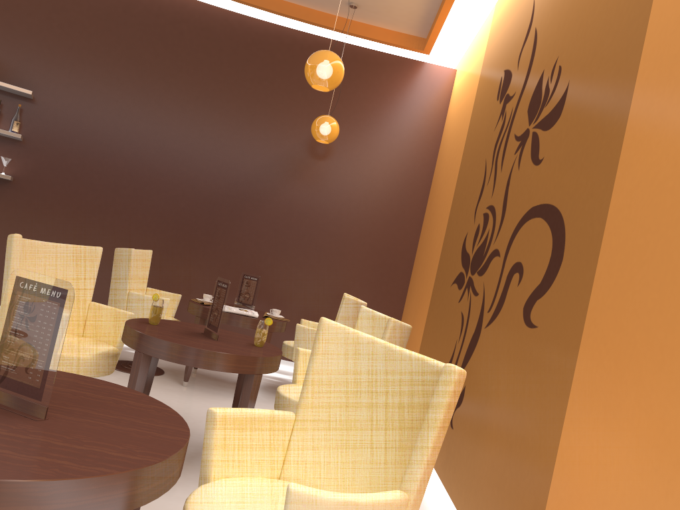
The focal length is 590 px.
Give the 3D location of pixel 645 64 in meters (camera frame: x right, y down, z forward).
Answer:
(1.09, -0.68, 2.11)

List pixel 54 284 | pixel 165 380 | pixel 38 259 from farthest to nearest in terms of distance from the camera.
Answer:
pixel 165 380 → pixel 38 259 → pixel 54 284

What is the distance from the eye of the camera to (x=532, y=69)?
11.8 feet

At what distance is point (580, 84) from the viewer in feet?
8.93

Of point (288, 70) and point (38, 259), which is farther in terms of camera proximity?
point (288, 70)

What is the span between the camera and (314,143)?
22.1 feet

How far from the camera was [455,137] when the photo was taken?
588 centimetres

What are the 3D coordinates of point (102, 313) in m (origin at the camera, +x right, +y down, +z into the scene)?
(-1.46, 0.36, 3.62)

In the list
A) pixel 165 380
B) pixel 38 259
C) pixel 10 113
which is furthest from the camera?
pixel 10 113

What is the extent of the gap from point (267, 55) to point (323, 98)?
2.59 ft

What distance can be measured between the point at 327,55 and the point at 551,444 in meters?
3.12

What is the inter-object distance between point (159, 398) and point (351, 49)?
4.45m

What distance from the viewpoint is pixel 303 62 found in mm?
6730

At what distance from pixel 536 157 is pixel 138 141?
4665mm

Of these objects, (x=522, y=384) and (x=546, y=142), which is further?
(x=546, y=142)

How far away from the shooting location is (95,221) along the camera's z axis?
20.7ft

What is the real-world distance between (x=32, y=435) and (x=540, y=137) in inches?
107

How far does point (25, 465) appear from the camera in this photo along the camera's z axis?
1.15 metres

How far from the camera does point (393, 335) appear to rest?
314cm

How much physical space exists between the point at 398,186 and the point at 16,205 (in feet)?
13.3

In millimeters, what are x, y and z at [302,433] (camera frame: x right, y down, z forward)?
(-128, 612, 2012)

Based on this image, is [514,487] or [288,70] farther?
[288,70]

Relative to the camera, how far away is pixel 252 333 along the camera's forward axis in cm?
664
